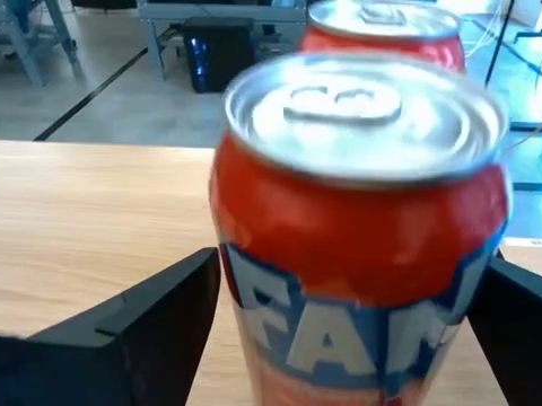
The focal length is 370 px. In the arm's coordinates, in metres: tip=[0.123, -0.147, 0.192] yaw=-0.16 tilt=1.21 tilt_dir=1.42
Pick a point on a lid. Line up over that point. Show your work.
Lid: pixel (359, 116)
Spot straight below the gripper: (343, 262)
Gap right in the image ≈ 0.001 m
Gap up in the image ≈ -0.006 m (as if seen from straight overhead; perspective puts the point's pixel above the landing spot)
Image right, in the arm's axes = (cos(yaw), sin(yaw)) = (cos(-0.16), sin(-0.16)) = (0.987, -0.159)
Image up, in the arm's axes = (-sin(yaw), cos(yaw)) = (0.159, 0.987)
Move = gap right × image right + gap up × image up = 0.001 × (0.987, -0.159) + (-0.006) × (0.159, 0.987) = (0.000, -0.006) m
Target = tip + move = (0.123, -0.147) + (0.000, -0.006) = (0.123, -0.153) m
Length of the move = √(0.000² + (-0.006)²) = 0.006 m
Lined up already (within 0.02 m)? 0.006 < 0.02, so yes
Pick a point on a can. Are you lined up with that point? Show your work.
Can: pixel (359, 185)
Spot straight below the gripper: (343, 262)
Gap right in the image ≈ -0.001 m
Gap up in the image ≈ -0.021 m (as if seen from straight overhead; perspective puts the point's pixel above the landing spot)
Image right, in the arm's axes = (cos(yaw), sin(yaw)) = (cos(-0.16), sin(-0.16)) = (0.987, -0.159)
Image up, in the arm's axes = (-sin(yaw), cos(yaw)) = (0.159, 0.987)
Move = gap right × image right + gap up × image up = -0.001 × (0.987, -0.159) + (-0.021) × (0.159, 0.987) = (-0.004, -0.021) m
Target = tip + move = (0.123, -0.147) + (-0.004, -0.021) = (0.119, -0.168) m
Length of the move = √((-0.004)² + (-0.021)²) = 0.021 m
Lined up (within 0.02 m)? 0.021 ≥ 0.02, so no
